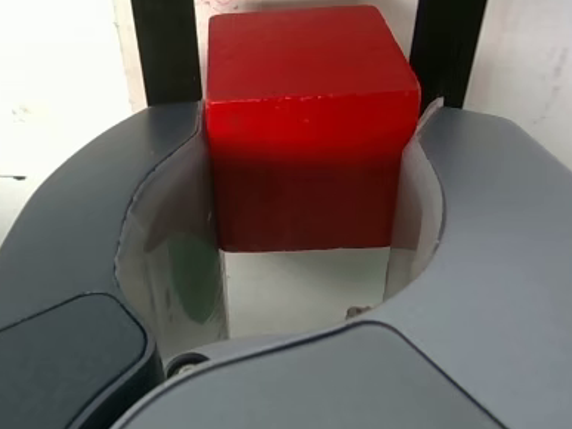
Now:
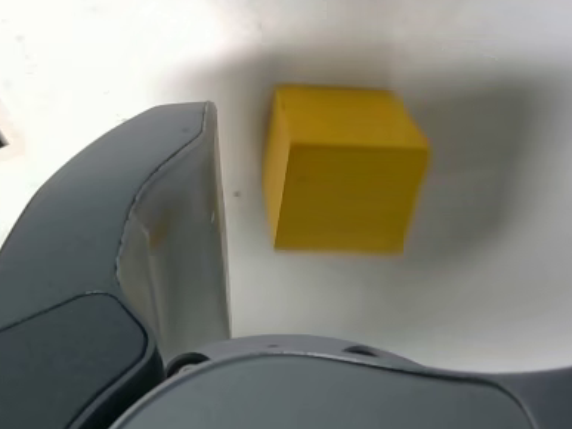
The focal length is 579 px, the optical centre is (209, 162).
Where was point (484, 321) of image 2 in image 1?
out of view
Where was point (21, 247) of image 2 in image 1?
on the gripper
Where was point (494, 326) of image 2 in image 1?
out of view
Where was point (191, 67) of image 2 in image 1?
out of view
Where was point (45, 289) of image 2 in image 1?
on the gripper
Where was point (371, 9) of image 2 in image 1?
out of view
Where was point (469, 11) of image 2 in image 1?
out of view
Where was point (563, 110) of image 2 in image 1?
out of view
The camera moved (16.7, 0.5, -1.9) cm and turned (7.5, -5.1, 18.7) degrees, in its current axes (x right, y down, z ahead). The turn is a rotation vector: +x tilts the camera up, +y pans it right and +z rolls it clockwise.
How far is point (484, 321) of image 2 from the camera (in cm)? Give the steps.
In image 1: out of view, so can't triangulate
Estimated depth ≈ 25.3 cm
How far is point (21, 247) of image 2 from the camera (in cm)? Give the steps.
In image 1: it moves with the camera, so can't triangulate
Estimated depth ≈ 8.5 cm
